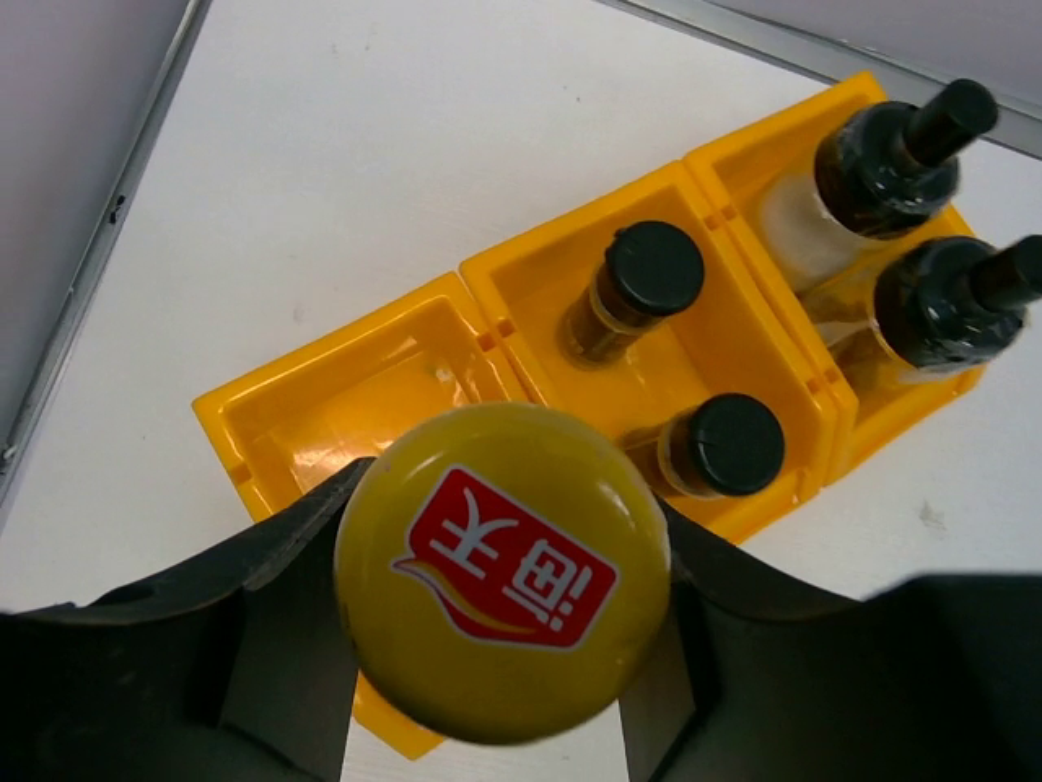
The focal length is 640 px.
> Edge to edge, how wide is the yellow cap?
A. 1.8 in
B. 0.8 in
A
> Which object has the greater depth, the tiny black-capped spice jar at [648, 277] or the orange compartment tray at [728, 342]?
A. the tiny black-capped spice jar
B. the orange compartment tray
B
